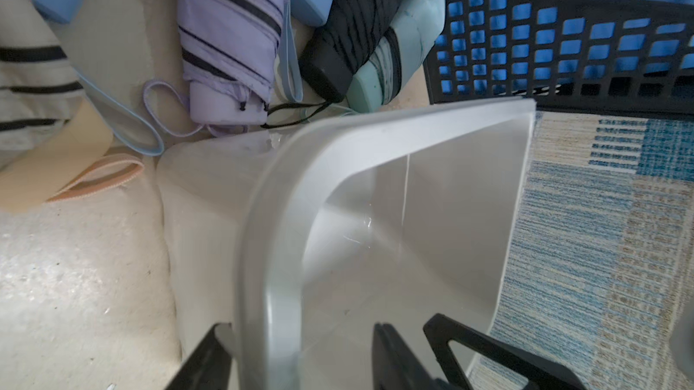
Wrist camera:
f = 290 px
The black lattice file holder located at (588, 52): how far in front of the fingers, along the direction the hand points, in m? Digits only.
0.242

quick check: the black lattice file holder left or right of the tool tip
right

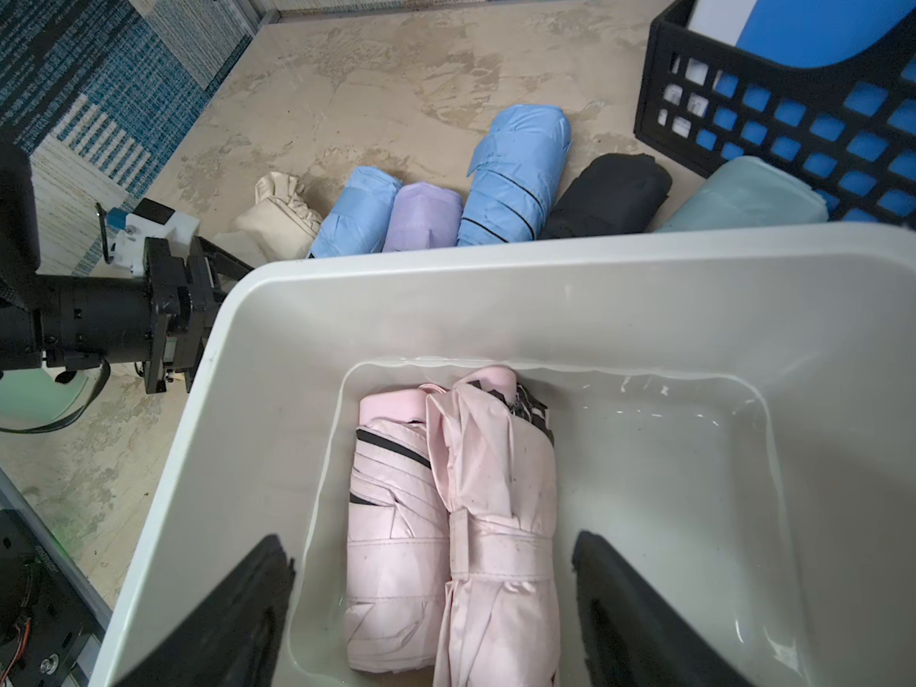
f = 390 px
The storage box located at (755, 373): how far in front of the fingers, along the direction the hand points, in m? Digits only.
0.116

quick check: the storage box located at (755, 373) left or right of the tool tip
right

